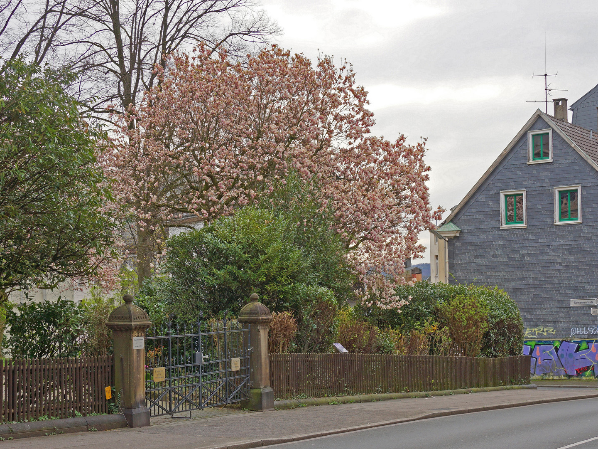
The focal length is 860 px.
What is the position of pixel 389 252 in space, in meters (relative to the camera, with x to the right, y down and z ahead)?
(2.59, 0.79, 24.69)

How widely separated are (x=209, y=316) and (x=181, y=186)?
6755mm

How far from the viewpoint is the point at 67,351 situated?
50.3 ft

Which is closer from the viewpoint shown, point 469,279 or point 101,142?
point 101,142

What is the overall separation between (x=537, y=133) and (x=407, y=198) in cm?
1643

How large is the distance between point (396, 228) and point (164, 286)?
8434 mm

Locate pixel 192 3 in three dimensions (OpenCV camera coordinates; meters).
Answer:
(-3.35, -6.91, 27.14)

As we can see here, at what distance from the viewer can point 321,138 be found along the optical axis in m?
25.2

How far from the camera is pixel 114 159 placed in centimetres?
2434

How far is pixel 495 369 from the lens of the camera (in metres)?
27.5

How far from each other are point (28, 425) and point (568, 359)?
30175 millimetres

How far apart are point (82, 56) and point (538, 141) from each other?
73.9 feet

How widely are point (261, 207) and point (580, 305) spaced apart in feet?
70.5

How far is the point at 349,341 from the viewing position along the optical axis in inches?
841

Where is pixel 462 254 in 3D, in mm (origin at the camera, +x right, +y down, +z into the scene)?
(7985, 1471, 42035)

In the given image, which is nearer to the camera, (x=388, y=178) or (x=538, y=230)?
(x=388, y=178)

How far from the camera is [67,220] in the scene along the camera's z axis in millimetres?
13514

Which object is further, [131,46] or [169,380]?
[131,46]

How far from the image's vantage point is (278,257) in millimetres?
18579

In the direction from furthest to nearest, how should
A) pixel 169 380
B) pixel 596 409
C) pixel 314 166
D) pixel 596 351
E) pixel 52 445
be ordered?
pixel 596 351 > pixel 314 166 > pixel 596 409 > pixel 169 380 > pixel 52 445

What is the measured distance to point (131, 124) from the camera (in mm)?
25582

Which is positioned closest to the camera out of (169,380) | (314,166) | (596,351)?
(169,380)

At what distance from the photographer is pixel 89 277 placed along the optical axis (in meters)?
16.4
